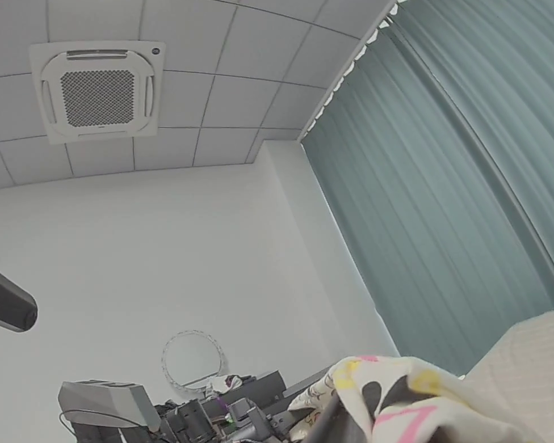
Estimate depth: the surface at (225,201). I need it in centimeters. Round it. 323 cm
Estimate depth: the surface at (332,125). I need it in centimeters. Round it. 288 cm
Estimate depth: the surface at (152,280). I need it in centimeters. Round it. 261 cm
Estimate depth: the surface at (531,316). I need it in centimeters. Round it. 132 cm
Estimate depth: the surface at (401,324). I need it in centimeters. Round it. 237 cm
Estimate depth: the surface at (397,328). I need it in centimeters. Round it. 242 cm
